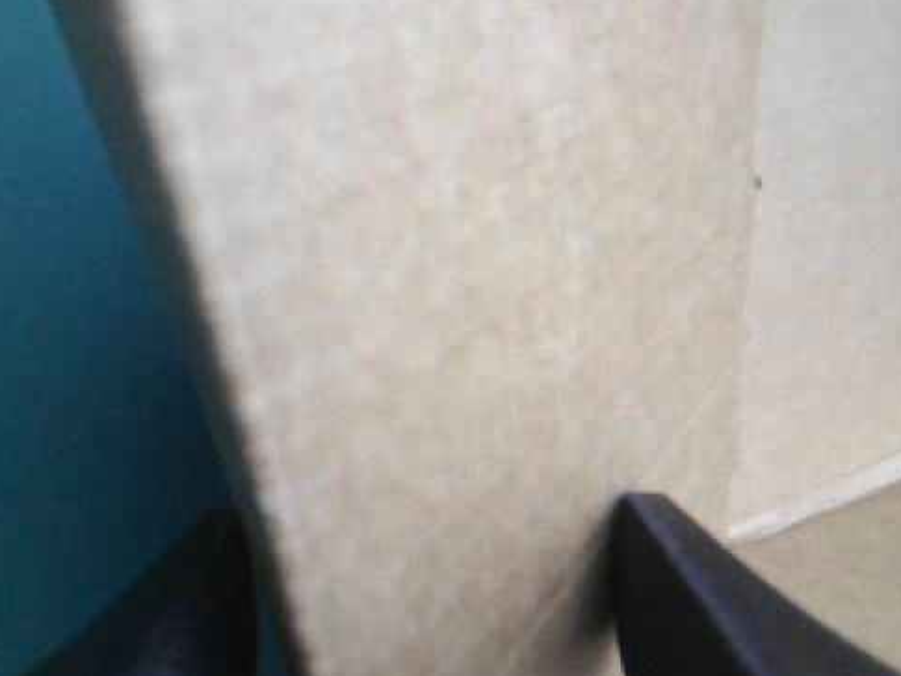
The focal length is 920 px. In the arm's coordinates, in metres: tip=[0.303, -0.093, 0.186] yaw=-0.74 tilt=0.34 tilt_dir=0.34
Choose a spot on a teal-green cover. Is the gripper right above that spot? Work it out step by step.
Teal-green cover: pixel (6, 338)
Where the gripper would land: (439, 570)
Offset right in the picture ≈ -0.082 m
Offset up in the picture ≈ 0.026 m
Picture right, in the arm's axes = (cos(yaw), sin(yaw)) = (cos(-0.74), sin(-0.74)) = (0.738, -0.674)
Picture up, in the arm's axes = (-sin(yaw), cos(yaw)) = (0.674, 0.738)
Move = offset right × picture right + offset up × picture up = -0.082 × (0.738, -0.674) + 0.026 × (0.674, 0.738) = (-0.043, 0.074) m
Goal = tip + move = (0.303, -0.093) + (-0.043, 0.074) = (0.260, -0.019) m
Distance to move = √((-0.043)² + 0.074²) = 0.086 m
Lined up (within 0.02 m)? 0.086 ≥ 0.02, so no
